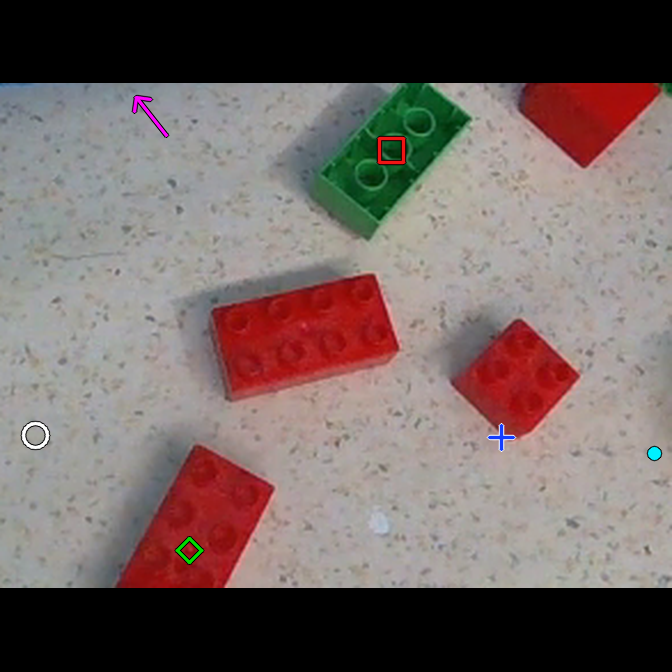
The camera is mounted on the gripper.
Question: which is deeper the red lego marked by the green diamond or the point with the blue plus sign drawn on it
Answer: the point with the blue plus sign drawn on it

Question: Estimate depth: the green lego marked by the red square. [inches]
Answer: approximately 14.1 inches

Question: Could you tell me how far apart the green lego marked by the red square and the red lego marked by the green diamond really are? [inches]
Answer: approximately 6.8 inches

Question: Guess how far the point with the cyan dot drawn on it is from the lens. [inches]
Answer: approximately 14.1 inches

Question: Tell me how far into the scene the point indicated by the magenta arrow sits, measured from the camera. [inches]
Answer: approximately 14.2 inches

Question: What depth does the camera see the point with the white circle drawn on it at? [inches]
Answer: approximately 12.4 inches

